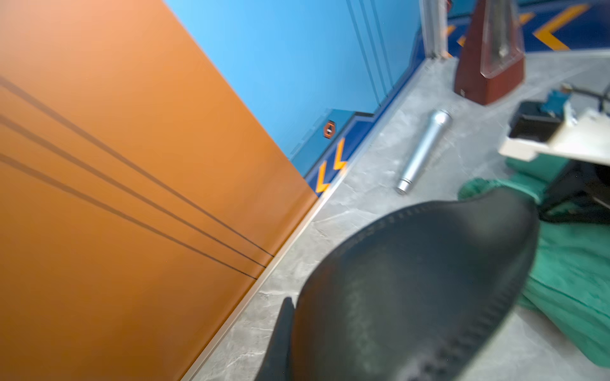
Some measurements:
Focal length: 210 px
camera depth of the surface at column 103, row 127: 30.5cm
depth to the surface at column 287, row 267: 53.9cm
the surface at column 502, row 173 depth: 40.3cm
